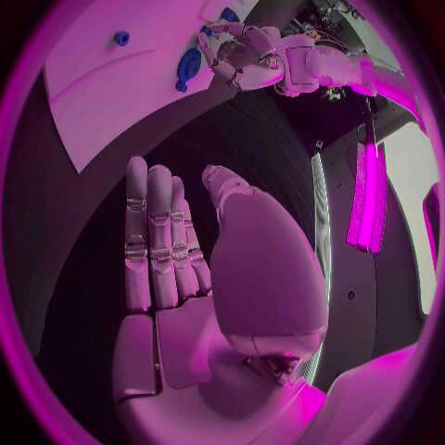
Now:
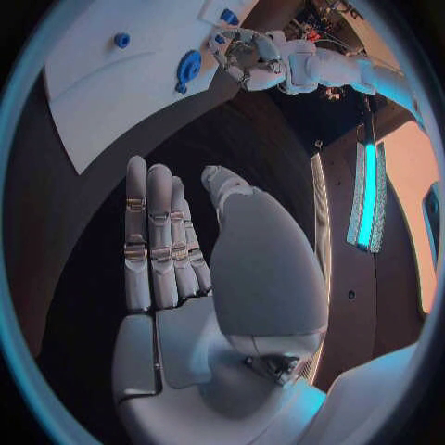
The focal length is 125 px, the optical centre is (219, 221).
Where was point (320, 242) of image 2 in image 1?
[320, 242]
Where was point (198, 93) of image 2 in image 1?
[198, 92]
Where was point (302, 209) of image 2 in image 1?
[302, 209]
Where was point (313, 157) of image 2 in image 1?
[314, 157]
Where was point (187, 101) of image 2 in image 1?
[187, 100]
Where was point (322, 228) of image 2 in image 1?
[322, 227]
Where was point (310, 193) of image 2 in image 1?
[310, 192]
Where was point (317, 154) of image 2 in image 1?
[317, 154]
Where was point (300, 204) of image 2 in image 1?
[301, 204]
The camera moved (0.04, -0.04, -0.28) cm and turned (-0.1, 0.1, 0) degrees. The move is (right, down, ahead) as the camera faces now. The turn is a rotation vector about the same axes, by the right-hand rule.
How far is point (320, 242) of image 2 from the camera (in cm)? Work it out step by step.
Same point in image 1: (320, 242)
Lens distortion: too large to triangulate
Estimated depth ≈ 166.7 cm
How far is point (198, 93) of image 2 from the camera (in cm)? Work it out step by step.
Same point in image 1: (198, 92)
Lens distortion: too large to triangulate
Estimated depth ≈ 28.7 cm
